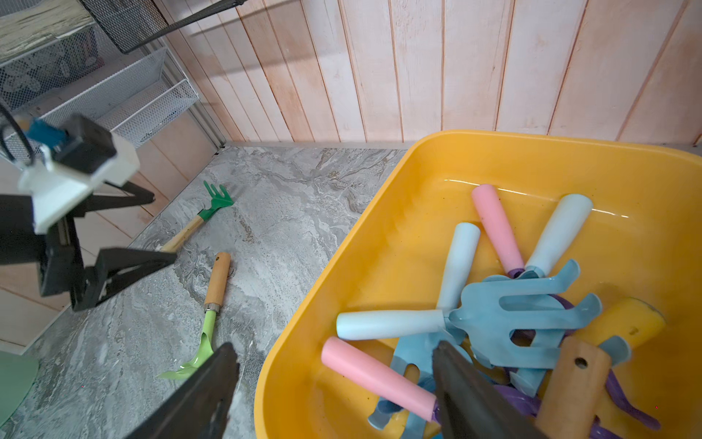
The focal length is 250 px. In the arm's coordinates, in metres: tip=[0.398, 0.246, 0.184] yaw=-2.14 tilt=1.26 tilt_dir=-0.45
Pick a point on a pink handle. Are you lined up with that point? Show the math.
Pink handle: at (349, 361)
Going straight down, the gripper lands at: (401, 422)
Offset right in the picture ≈ -0.036 m
Offset up in the picture ≈ 0.038 m
Picture right, in the arm's axes = (cos(yaw), sin(yaw)) = (cos(-2.14), sin(-2.14)) = (-0.539, -0.842)
Picture up, in the arm's axes = (-sin(yaw), cos(yaw)) = (0.842, -0.539)
Move = offset right * picture right + offset up * picture up = -0.036 * (-0.539, -0.842) + 0.038 * (0.842, -0.539) = (0.051, 0.010) m
Target = tip + move = (0.398, 0.246) + (0.051, 0.010) = (0.449, 0.256) m
Distance to move = sqrt(0.051^2 + 0.010^2) = 0.052 m
Lined up (within 0.02 m)? 0.052 >= 0.02, so no
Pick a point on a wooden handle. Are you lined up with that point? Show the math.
Wooden handle: at (576, 386)
Going straight down, the gripper lands at: (401, 422)
Offset right in the picture ≈ 0.117 m
Offset up in the picture ≈ 0.008 m
Picture right, in the arm's axes = (cos(yaw), sin(yaw)) = (cos(-2.14), sin(-2.14)) = (-0.539, -0.842)
Picture up, in the arm's axes = (-sin(yaw), cos(yaw)) = (0.842, -0.539)
Move = offset right * picture right + offset up * picture up = 0.117 * (-0.539, -0.842) + 0.008 * (0.842, -0.539) = (-0.056, -0.103) m
Target = tip + move = (0.398, 0.246) + (-0.056, -0.103) = (0.342, 0.143) m
Distance to move = sqrt((-0.056)^2 + (-0.103)^2) = 0.117 m
Lined up (within 0.02 m)? 0.117 >= 0.02, so no
